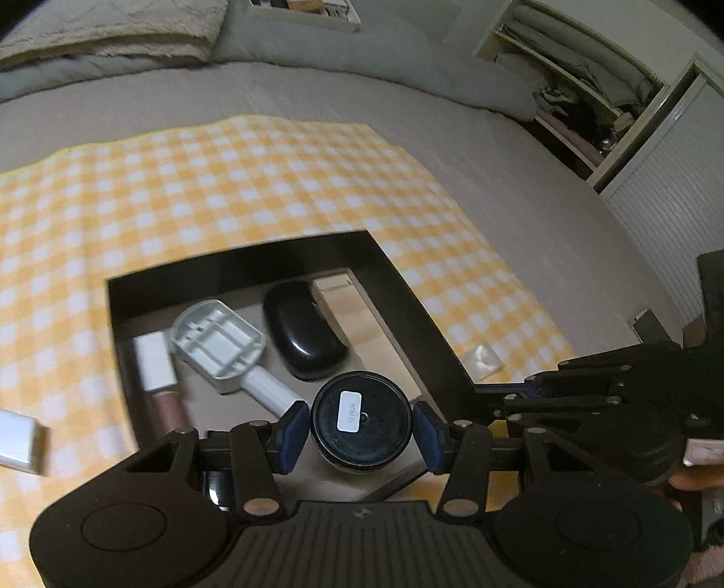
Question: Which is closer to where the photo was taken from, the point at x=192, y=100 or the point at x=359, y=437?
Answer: the point at x=359, y=437

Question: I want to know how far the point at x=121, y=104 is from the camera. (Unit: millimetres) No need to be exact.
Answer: 355 millimetres

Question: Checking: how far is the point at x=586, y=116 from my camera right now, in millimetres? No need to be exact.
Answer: 1038 millimetres

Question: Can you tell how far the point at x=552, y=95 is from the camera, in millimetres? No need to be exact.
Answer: 1078 millimetres

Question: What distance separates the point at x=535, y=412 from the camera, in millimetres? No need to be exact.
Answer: 151 millimetres

